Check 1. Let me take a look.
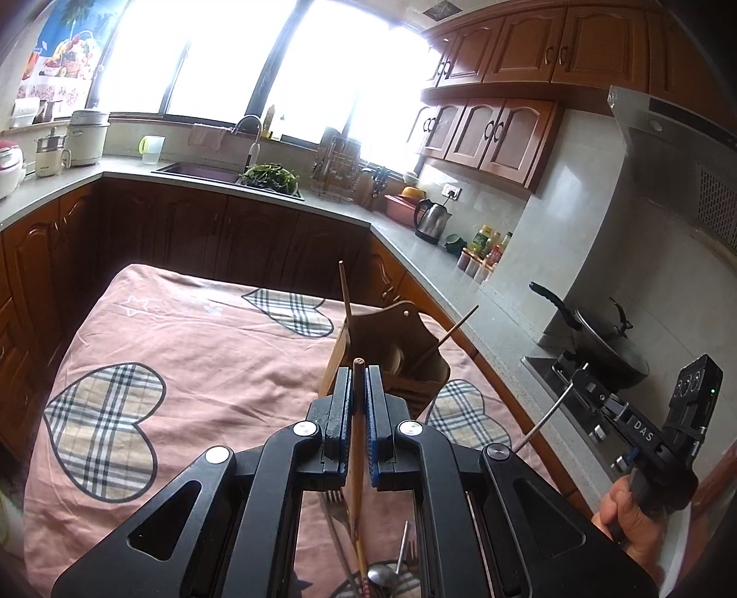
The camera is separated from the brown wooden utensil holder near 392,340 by 39 cm.
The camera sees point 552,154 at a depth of 80 cm.
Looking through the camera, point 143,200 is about 101 cm away.
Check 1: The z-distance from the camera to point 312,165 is 167 cm.
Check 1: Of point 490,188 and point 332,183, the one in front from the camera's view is point 490,188.
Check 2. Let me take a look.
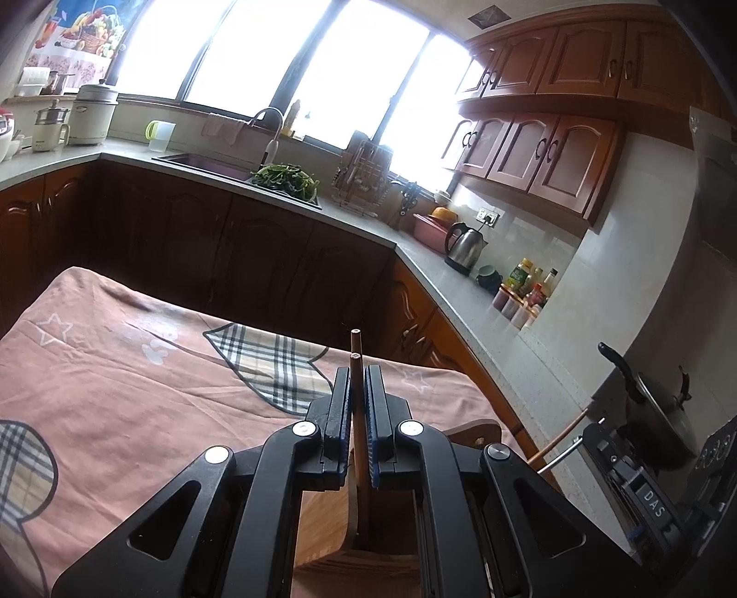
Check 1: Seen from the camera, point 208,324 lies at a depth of 45 cm.
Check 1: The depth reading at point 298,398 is 40 cm.
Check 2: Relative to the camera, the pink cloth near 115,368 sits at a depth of 23 cm.
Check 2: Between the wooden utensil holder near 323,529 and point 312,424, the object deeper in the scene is the wooden utensil holder near 323,529.
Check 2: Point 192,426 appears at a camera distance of 24 cm.
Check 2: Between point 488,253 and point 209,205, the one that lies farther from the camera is point 488,253.
